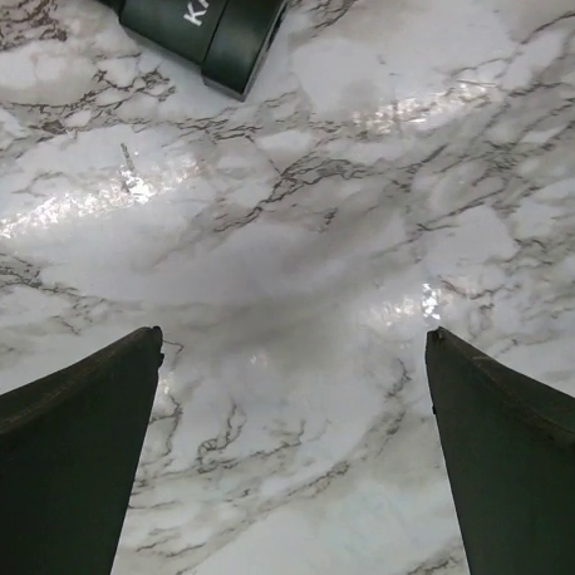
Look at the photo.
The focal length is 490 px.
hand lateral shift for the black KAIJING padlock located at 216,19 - 2.6 centimeters to the left
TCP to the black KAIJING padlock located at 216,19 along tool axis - 9.0 centimeters
